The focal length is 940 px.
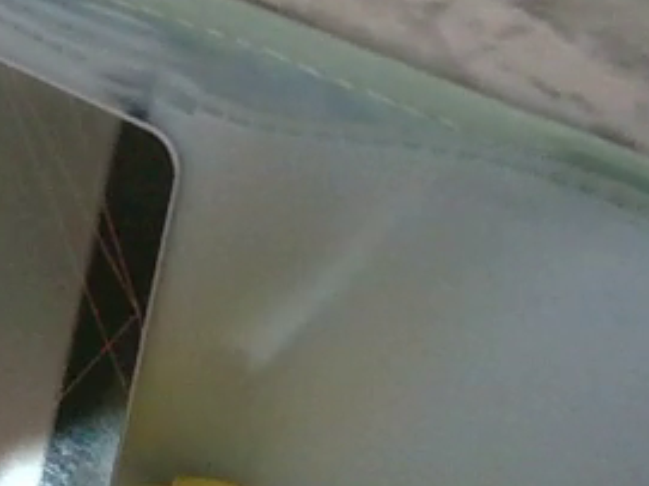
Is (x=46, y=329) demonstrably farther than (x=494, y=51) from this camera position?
Yes

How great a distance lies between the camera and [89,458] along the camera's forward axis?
0.101 metres

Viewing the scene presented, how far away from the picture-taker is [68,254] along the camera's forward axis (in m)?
0.092

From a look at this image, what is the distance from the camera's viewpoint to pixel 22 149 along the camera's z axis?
9.0 centimetres

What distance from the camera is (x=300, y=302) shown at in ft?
0.280

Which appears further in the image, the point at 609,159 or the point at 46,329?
the point at 46,329

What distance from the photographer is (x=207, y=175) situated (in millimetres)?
84

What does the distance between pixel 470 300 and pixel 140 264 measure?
0.031m

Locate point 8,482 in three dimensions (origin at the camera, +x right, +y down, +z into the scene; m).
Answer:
(-0.037, 0.028, 0.108)

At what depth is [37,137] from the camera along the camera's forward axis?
0.089 meters

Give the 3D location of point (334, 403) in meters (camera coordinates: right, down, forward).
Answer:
(0.001, 0.015, 0.088)

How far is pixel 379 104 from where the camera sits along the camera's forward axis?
0.078 metres

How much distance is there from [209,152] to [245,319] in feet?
0.053

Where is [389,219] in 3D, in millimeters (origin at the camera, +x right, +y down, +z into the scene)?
(5, -2, 80)

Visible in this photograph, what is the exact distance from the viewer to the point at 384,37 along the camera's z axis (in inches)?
3.03

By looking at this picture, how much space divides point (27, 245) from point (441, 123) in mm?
44

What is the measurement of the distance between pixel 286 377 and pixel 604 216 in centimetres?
3.2

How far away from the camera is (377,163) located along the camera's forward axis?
0.079 meters

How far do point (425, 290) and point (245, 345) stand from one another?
18 millimetres
